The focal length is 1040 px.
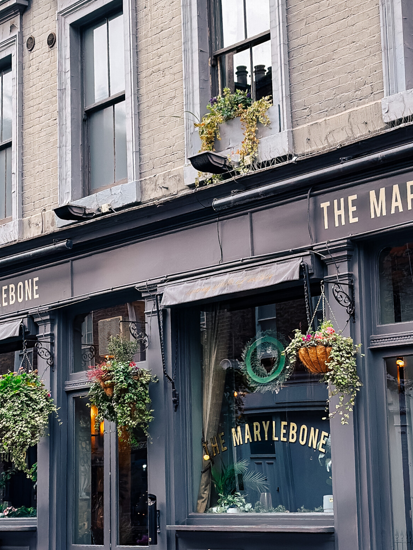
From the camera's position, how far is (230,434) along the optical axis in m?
11.2

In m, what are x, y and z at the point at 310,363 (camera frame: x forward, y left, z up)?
(9.59, -0.96, -0.81)

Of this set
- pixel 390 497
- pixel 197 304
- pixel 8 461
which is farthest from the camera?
pixel 8 461

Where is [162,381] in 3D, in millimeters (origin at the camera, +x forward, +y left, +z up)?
(11584, 493, -1191)

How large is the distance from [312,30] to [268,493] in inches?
186

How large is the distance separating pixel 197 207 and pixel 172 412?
2265 millimetres

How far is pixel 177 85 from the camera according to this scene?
466 inches

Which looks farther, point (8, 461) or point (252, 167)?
point (8, 461)

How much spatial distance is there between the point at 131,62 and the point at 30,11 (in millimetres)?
2451

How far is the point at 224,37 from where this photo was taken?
11.6m

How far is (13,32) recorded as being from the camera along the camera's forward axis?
14217 millimetres

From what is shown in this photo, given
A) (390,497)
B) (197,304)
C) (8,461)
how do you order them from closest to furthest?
(390,497) < (197,304) < (8,461)

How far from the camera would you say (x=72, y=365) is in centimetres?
1309

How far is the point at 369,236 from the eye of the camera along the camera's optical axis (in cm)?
965

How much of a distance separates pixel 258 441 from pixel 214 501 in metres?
0.92

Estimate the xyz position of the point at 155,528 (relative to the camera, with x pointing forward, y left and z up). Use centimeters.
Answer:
(1128, 55, -274)

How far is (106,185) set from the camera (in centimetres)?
1288

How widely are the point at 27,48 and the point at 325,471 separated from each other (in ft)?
23.9

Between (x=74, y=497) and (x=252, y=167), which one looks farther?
(x=74, y=497)

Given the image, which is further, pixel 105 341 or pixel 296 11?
pixel 105 341

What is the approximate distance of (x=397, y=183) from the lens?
938 cm

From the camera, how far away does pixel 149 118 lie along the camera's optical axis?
39.9ft

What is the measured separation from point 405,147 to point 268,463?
362 centimetres
